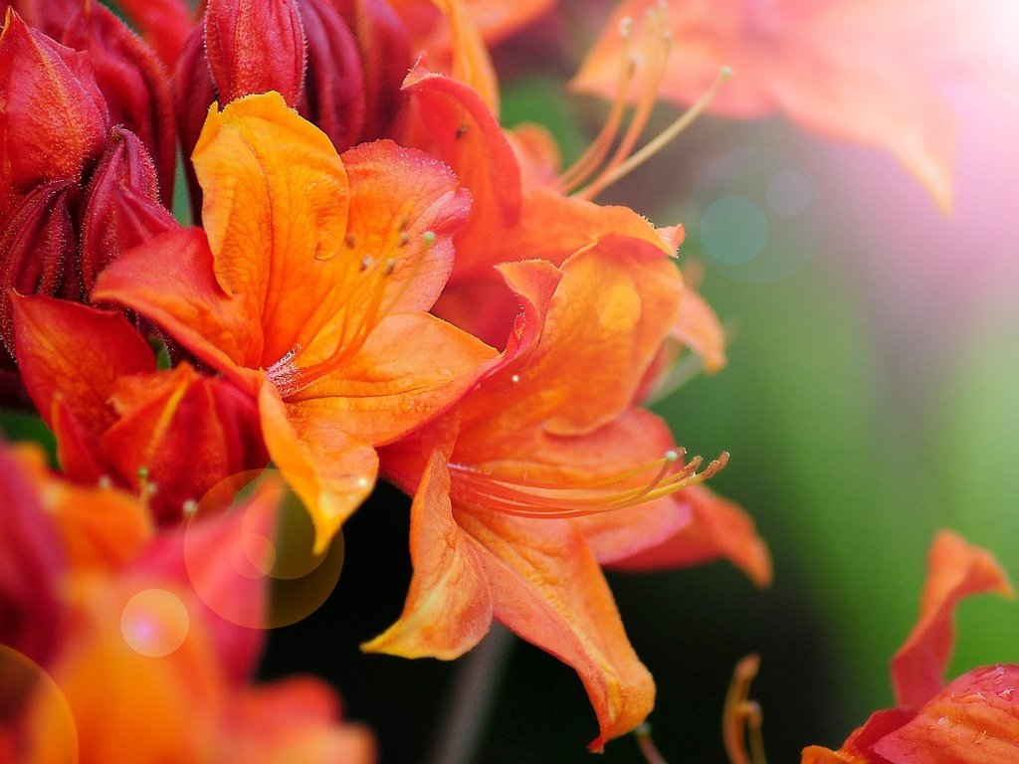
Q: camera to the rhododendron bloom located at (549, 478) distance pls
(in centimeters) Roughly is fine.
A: Around 24 cm.
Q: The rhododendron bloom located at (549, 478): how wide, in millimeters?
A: Around 51 mm, I'd say.
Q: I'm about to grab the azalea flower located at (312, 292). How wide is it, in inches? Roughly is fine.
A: 2 in wide.
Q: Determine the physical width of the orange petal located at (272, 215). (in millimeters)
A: I'd say 17 mm.
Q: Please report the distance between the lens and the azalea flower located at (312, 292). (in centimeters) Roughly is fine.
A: Somewhere near 22 cm.
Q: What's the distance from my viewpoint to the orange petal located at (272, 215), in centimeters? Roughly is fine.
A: Approximately 21 cm.
